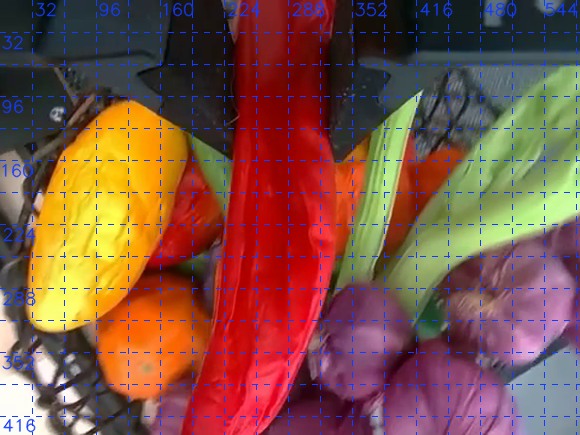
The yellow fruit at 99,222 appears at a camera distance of 7.1 inches.
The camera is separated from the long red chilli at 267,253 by 3.3 inches.
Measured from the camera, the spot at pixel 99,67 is 2.4 inches away.
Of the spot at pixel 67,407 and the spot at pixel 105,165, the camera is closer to the spot at pixel 105,165.
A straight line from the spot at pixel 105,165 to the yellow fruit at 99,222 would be 1.0 inches long.
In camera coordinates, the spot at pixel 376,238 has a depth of 6.8 inches.
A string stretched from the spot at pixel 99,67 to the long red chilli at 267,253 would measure 1.8 inches.
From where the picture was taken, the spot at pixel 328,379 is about 6.1 inches away.
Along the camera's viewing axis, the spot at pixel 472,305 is 6.1 inches out.
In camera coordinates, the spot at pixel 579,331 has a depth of 6.1 inches.
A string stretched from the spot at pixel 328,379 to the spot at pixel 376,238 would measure 2.4 inches.
